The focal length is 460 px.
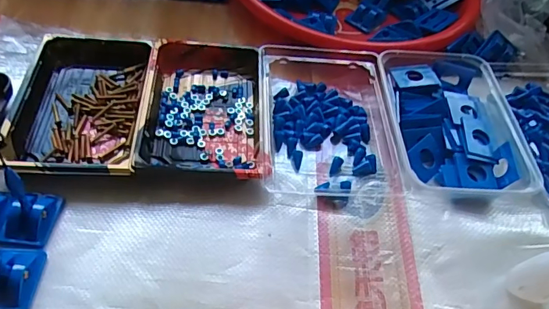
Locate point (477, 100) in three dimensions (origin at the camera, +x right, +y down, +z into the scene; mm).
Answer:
(202, -53, 455)

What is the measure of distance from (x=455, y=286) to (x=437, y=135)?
0.464 feet

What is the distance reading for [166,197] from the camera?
36.7cm

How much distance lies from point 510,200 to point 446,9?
0.27 metres

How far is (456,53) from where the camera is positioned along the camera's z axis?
47.1 cm

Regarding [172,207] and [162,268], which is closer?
[162,268]

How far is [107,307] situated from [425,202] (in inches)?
10.30

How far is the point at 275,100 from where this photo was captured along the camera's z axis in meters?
0.45

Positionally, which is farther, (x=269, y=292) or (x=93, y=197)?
(x=93, y=197)

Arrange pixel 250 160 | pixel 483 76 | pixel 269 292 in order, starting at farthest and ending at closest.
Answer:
pixel 483 76, pixel 250 160, pixel 269 292

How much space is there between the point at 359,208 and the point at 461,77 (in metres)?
0.19

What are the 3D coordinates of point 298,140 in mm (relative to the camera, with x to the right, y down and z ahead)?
(21, -12, 418)

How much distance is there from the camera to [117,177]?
14.21 inches

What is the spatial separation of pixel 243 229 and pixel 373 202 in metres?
0.11

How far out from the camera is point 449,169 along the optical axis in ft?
1.32

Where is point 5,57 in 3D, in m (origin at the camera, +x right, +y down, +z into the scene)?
(-0.271, -0.098, 0.462)

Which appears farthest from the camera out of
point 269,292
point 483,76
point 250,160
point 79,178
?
point 483,76

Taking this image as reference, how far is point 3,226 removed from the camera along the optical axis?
33.5cm

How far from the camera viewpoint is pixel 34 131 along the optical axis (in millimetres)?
403

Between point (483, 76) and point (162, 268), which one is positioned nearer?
point (162, 268)

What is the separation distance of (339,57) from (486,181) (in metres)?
0.18

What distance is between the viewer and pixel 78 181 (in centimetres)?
36.4

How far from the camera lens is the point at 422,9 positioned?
0.55 m
